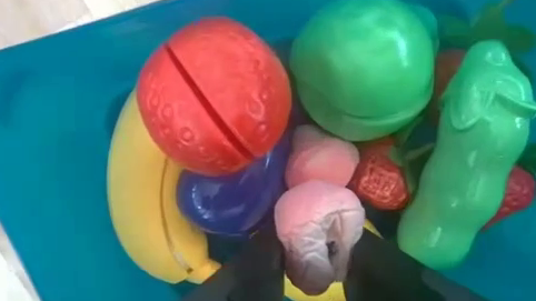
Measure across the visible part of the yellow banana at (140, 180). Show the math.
Actual size ~ 6.6 cm
Opposite edges: (118, 122), (179, 281)
Size in pixels = sqrt((179 - 118)**2 + (281 - 122)**2) = 170 px
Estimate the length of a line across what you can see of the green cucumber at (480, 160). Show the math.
Actual size ~ 2.6 cm
Opposite edges: (436, 142), (509, 173)
Size in pixels = sqrt((509 - 436)**2 + (173 - 142)**2) = 79 px
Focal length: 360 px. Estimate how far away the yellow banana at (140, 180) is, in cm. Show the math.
Distance = focal length * actual size / size in pixels = 360 * 6.6 / 170 = 14.0 cm
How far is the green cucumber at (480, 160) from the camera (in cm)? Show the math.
Distance = focal length * actual size / size in pixels = 360 * 2.6 / 79 = 11.8 cm
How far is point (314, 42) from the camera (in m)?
0.12
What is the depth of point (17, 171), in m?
0.10
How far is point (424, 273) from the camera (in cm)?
7.2
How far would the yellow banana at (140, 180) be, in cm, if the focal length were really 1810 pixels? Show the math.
Distance = focal length * actual size / size in pixels = 1810 * 6.6 / 170 = 70.3 cm
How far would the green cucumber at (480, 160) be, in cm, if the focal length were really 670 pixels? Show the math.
Distance = focal length * actual size / size in pixels = 670 * 2.6 / 79 = 22.1 cm
